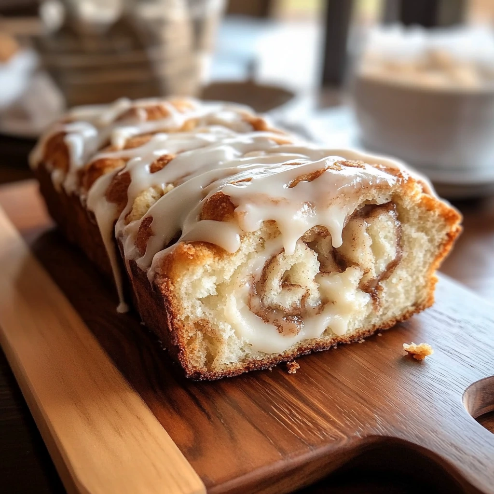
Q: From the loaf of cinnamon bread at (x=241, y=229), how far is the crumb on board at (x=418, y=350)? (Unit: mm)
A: 85
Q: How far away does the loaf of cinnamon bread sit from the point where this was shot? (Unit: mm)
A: 330
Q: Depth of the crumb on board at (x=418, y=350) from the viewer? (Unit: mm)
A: 351
